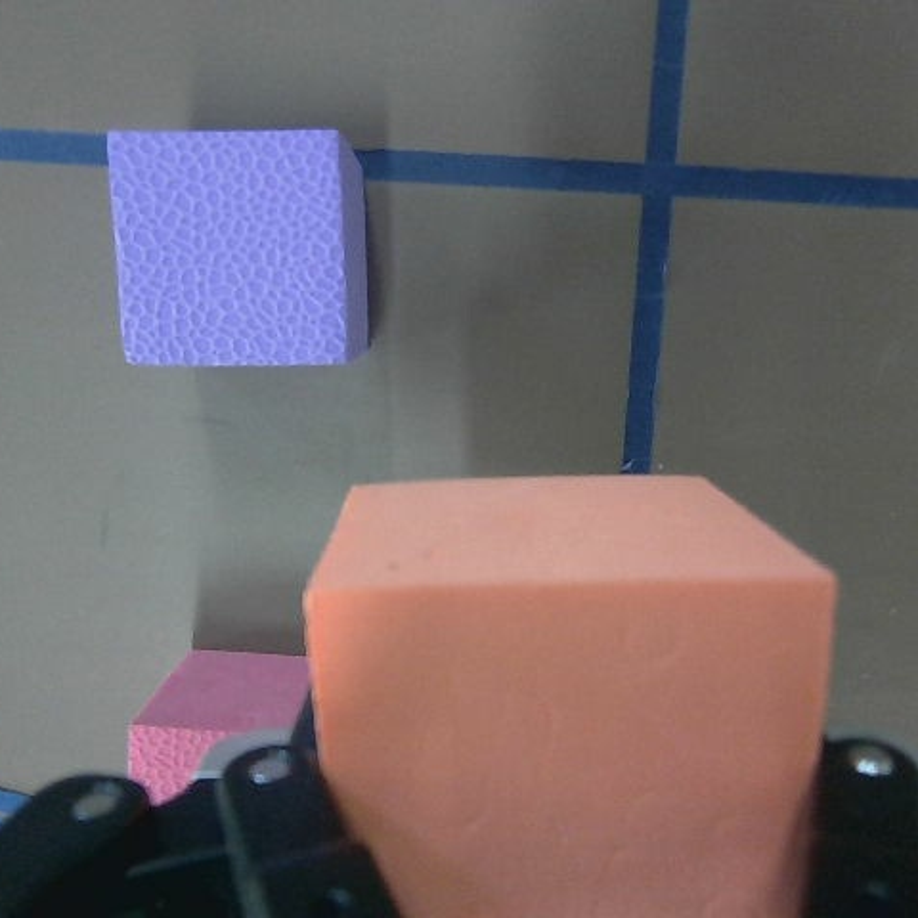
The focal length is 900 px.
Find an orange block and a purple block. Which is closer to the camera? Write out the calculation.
Orange block: at (568, 670), depth ≈ 10.8 cm
Purple block: at (238, 224), depth ≈ 22.7 cm
Comparison: 10.8 < 22.7
Closer to the camera: orange block
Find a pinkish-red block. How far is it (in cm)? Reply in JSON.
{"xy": [220, 693], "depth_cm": 28.2}
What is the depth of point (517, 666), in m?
0.108
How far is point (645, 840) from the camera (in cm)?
11.3
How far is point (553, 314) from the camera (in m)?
0.296
